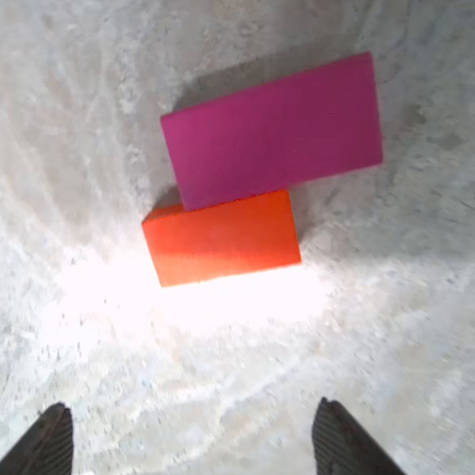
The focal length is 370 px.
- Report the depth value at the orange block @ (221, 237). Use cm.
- 12.2 cm
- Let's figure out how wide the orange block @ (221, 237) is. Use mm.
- 23 mm
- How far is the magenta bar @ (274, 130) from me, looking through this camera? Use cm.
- 10.8 cm
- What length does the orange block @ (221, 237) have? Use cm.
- 4.9 cm
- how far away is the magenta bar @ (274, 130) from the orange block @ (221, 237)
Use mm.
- 36 mm
